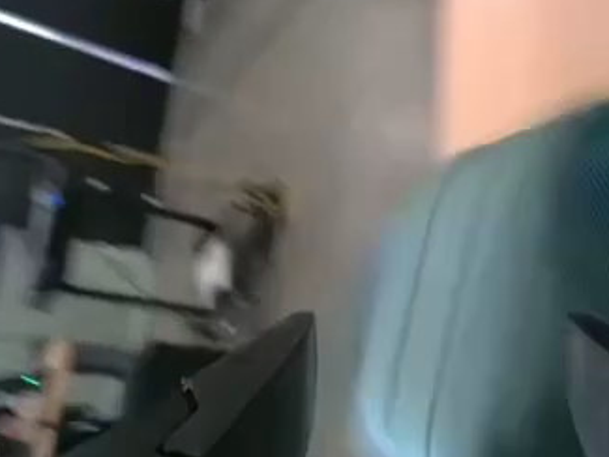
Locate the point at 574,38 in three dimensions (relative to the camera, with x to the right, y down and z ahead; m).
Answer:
(0.134, -0.094, 0.285)

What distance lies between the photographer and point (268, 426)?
0.254 feet

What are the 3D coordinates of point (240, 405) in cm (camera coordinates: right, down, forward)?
(-0.7, 2.0, 7.1)

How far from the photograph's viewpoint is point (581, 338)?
0.298ft

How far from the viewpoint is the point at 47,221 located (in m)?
2.660

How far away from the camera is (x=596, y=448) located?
0.086m

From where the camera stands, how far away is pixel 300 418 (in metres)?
0.093

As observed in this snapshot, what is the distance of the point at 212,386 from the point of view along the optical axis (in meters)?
0.077

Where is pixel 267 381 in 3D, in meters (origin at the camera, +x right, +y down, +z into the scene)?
(-0.004, 0.019, 0.078)

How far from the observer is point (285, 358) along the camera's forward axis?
0.086 meters

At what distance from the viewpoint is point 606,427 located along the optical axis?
8.3cm

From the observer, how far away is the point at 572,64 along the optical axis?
0.280m
